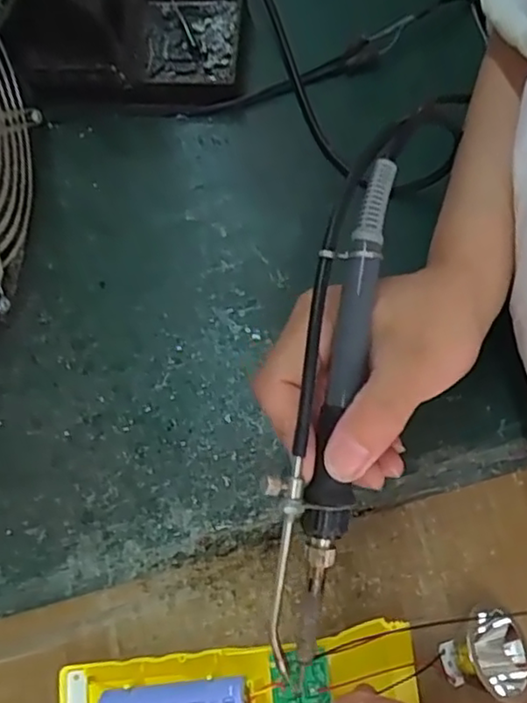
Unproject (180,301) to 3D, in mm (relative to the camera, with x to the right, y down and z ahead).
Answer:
(-45, -26, 381)

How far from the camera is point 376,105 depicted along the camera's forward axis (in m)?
0.445

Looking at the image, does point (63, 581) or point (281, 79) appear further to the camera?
point (281, 79)

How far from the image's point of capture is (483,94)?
33.4 centimetres

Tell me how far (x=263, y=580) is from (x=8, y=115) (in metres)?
0.270

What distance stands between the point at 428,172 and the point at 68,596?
0.293 m

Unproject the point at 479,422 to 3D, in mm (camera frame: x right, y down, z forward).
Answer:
(114, 38, 337)

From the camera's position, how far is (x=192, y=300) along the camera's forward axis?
38.1cm

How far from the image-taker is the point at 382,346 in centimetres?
25.8

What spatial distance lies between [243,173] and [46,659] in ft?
0.942

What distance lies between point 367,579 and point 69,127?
30.7 cm

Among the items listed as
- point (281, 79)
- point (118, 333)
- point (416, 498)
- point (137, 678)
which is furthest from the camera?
point (281, 79)

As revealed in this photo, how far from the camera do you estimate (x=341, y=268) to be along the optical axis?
0.258 m

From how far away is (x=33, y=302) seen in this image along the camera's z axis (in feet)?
1.255

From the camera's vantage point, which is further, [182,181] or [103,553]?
[182,181]

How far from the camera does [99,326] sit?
37.5 cm

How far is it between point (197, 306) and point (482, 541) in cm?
19.9

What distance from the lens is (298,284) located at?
380 millimetres

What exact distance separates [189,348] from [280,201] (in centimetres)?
10.7

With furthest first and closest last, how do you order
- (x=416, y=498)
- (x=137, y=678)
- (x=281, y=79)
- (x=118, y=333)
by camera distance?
(x=281, y=79), (x=118, y=333), (x=416, y=498), (x=137, y=678)

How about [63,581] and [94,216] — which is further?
[94,216]

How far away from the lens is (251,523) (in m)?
0.329

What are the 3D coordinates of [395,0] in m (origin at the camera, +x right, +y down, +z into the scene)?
(0.114, -0.291, 0.596)
